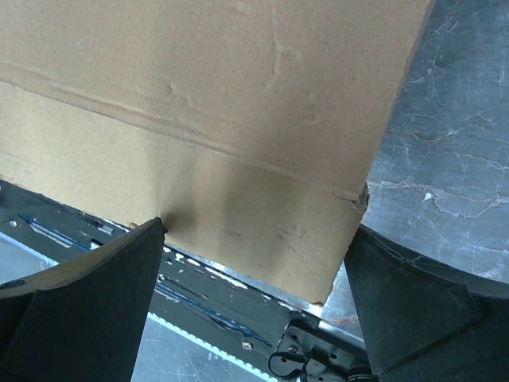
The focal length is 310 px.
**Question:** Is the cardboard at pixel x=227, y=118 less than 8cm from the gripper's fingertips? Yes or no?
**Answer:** Yes.

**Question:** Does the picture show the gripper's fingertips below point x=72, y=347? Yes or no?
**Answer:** No.

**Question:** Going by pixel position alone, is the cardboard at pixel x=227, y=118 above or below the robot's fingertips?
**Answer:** Above.

